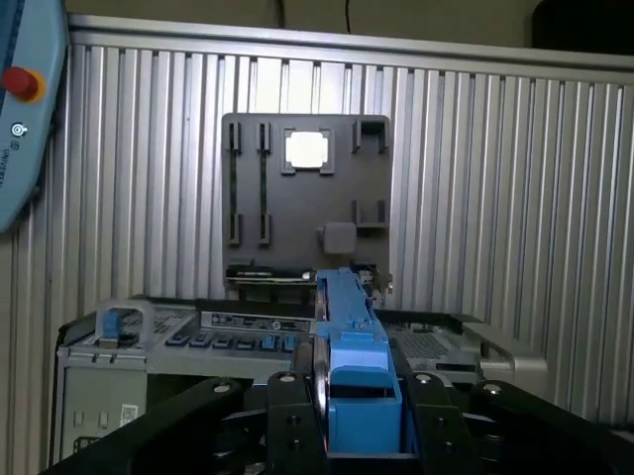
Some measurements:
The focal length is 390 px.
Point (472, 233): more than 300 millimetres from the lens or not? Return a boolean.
True
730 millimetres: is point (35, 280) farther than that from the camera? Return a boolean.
False
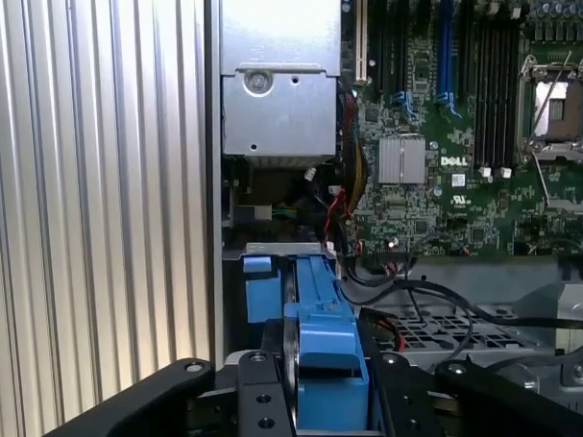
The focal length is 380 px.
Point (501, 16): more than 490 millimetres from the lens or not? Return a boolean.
False
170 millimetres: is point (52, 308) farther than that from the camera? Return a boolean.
True
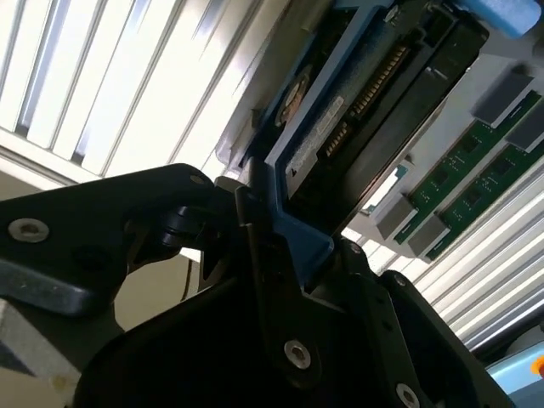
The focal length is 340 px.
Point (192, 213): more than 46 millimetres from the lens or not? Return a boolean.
True
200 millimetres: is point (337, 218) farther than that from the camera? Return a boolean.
False
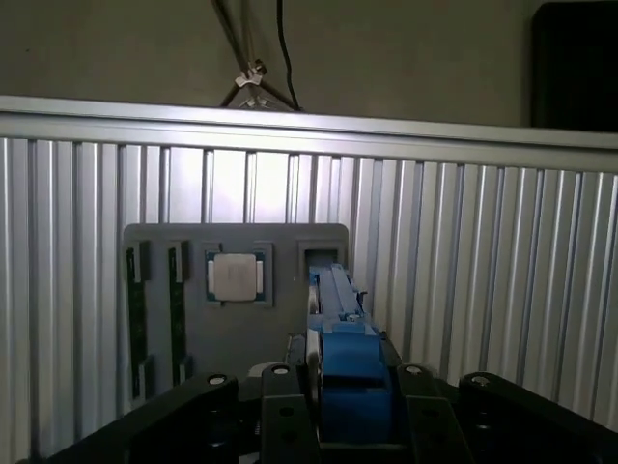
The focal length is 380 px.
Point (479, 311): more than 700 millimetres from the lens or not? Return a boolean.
False
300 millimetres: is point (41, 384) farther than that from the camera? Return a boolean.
True
